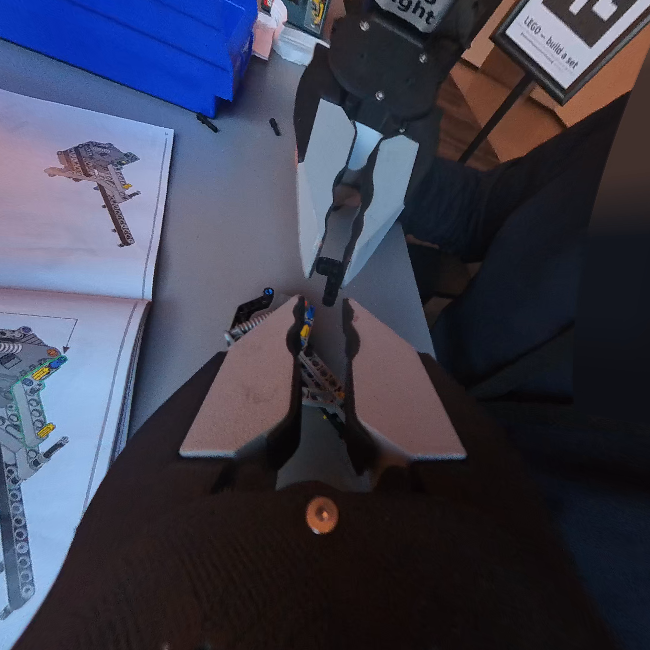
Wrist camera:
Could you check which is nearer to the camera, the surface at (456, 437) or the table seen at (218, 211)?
surface at (456, 437)
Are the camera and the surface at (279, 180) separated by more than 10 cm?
yep
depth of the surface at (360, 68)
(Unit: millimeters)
160
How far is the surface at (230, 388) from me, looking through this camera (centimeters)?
8.1
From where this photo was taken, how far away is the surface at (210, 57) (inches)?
9.8
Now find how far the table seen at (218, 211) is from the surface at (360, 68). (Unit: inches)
5.9
